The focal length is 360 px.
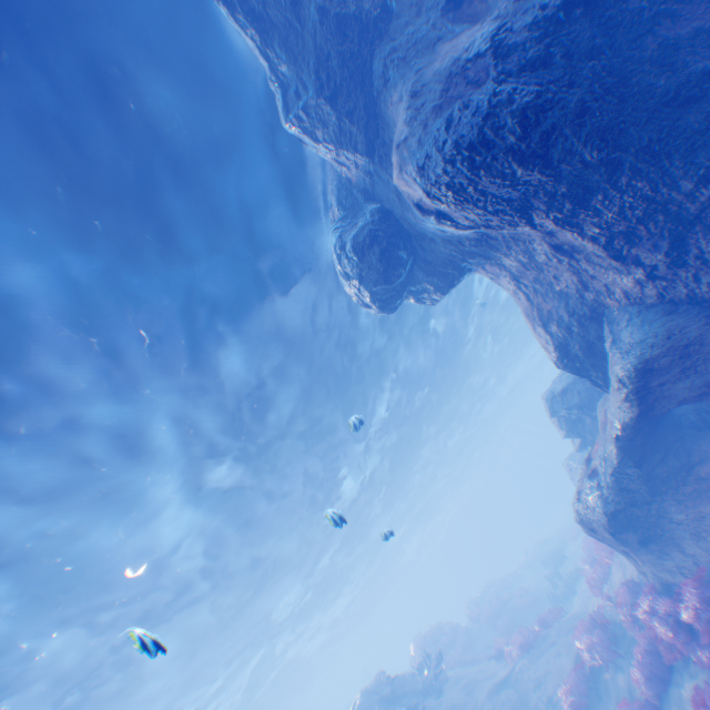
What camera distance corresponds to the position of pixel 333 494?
23.3 meters

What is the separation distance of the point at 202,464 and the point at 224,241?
27.6 ft

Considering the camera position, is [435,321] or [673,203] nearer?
[673,203]

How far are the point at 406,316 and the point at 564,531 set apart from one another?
104 ft

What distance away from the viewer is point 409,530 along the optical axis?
46438 millimetres

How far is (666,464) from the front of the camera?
8422 mm

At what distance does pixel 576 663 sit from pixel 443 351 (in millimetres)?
16709

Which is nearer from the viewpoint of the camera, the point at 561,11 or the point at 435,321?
the point at 561,11

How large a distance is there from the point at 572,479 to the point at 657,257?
53.3 ft

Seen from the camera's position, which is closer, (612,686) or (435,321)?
(612,686)

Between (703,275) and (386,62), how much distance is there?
6.97 metres

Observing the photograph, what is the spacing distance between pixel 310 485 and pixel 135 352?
1364 centimetres

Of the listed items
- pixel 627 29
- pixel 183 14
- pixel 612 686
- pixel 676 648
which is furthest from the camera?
pixel 612 686

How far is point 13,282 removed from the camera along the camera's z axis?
7125 mm

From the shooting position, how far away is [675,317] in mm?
6660

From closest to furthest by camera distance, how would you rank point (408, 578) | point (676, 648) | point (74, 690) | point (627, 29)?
point (627, 29) → point (676, 648) → point (74, 690) → point (408, 578)

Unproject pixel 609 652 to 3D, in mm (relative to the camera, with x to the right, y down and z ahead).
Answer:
(7446, 8712, 10383)

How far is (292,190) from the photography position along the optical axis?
10.5 m

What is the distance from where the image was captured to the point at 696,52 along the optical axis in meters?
4.82

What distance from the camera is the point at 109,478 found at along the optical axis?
35.7ft

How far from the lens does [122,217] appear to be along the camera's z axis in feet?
25.8

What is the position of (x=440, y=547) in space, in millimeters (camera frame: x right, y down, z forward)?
(19178, 42934, 79188)

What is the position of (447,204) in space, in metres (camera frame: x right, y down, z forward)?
(1.68, -2.72, 6.43)
